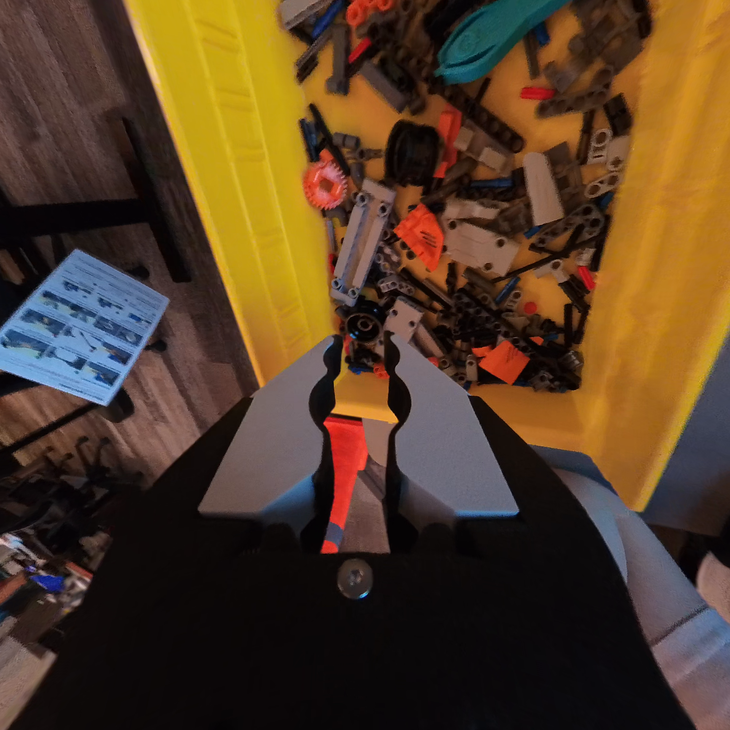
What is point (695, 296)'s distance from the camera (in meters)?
0.111

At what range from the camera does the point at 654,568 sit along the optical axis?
0.198m

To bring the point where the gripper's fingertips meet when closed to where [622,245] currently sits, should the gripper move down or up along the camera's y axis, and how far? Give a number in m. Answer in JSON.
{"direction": "up", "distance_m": 0.047}

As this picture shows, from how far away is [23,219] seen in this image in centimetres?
83.8

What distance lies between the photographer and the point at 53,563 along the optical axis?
2.243 m

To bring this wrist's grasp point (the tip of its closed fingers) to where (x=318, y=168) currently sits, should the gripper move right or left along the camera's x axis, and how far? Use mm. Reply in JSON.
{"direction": "left", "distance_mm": 30}

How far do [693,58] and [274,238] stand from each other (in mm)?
199

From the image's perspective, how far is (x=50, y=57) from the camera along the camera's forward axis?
41.40 inches

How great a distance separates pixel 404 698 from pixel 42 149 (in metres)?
2.030

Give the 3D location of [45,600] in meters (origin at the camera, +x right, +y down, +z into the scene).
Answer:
(-2.527, 1.863, 2.419)

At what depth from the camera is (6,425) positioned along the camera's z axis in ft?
10.618

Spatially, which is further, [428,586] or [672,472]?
[672,472]

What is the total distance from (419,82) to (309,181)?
0.085m

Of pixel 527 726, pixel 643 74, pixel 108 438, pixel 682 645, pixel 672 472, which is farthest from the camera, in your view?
pixel 108 438

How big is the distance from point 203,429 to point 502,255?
2.049 meters

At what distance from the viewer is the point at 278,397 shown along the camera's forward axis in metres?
0.095

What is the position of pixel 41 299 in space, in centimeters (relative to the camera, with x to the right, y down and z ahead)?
(-89.4, -18.2, 84.7)

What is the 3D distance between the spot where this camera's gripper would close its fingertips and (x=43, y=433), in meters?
2.538

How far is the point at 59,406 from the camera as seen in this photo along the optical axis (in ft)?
8.081

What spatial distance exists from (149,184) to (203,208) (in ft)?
4.383

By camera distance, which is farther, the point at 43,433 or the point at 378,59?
the point at 43,433

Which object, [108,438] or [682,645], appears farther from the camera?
[108,438]

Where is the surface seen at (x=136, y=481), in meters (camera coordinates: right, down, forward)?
(-2.043, 1.039, 2.741)

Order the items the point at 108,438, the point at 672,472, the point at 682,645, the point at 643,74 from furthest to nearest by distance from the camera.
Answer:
the point at 108,438
the point at 672,472
the point at 682,645
the point at 643,74

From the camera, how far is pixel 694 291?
111 mm

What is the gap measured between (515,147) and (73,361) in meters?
1.160

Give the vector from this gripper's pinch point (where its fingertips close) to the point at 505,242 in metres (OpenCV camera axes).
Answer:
(0.090, -0.063, 0.042)
